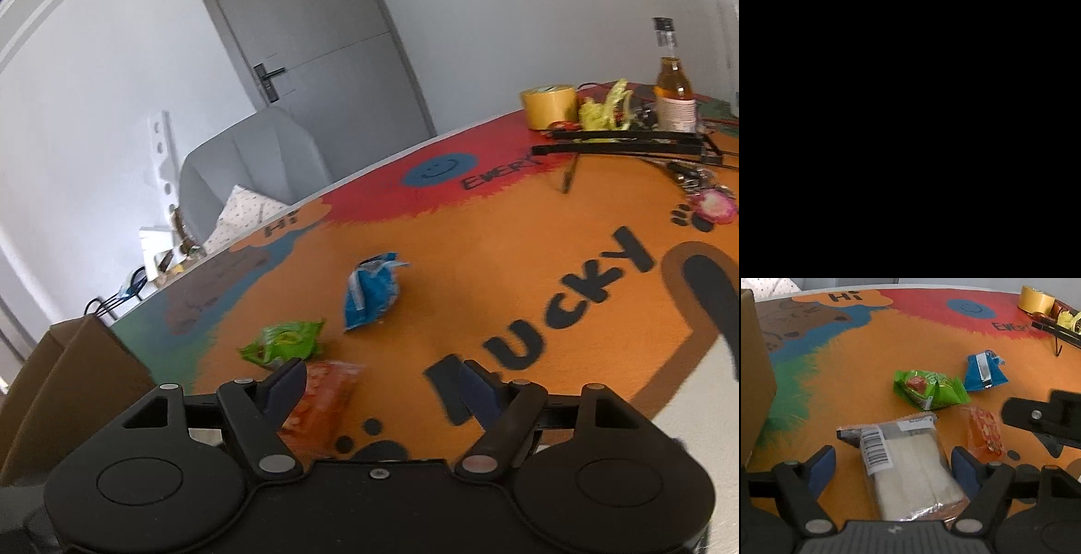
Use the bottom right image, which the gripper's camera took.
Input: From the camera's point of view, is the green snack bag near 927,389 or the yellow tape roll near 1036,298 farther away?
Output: the yellow tape roll
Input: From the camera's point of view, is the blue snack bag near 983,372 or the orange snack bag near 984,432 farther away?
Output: the blue snack bag
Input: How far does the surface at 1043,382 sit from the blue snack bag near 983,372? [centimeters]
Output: 10.0 cm
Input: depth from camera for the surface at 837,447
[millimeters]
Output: 165 mm
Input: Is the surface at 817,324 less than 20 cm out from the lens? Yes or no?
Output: no
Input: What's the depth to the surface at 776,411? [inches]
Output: 6.9 in
